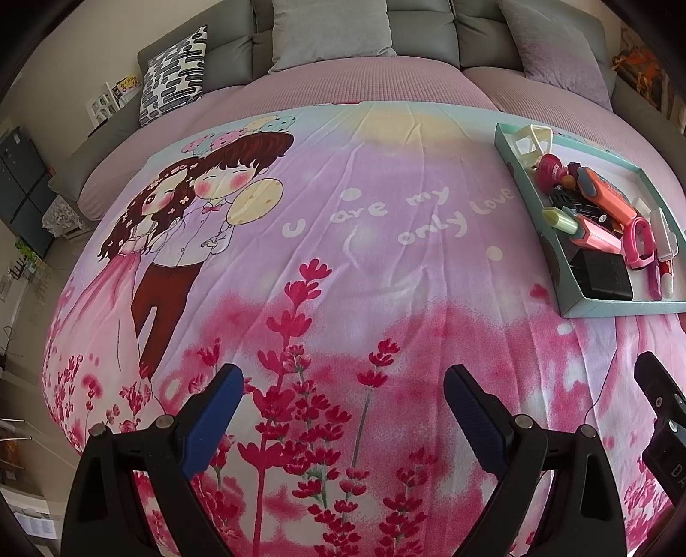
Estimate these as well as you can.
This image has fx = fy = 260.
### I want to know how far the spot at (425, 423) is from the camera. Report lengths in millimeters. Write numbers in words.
One hundred twenty-four millimetres

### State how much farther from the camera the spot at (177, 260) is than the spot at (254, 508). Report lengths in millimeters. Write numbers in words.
One hundred twelve millimetres

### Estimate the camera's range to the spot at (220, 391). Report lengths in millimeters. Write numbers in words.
Eighty-nine millimetres

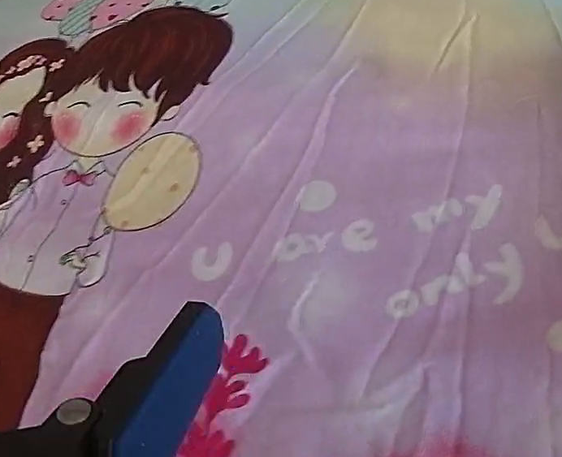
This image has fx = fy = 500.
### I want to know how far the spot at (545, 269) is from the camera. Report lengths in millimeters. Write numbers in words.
One hundred ninety-four millimetres

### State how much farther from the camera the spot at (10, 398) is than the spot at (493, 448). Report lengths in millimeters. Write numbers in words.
Sixty-three millimetres

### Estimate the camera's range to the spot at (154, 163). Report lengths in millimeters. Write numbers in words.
Two hundred eighty-four millimetres

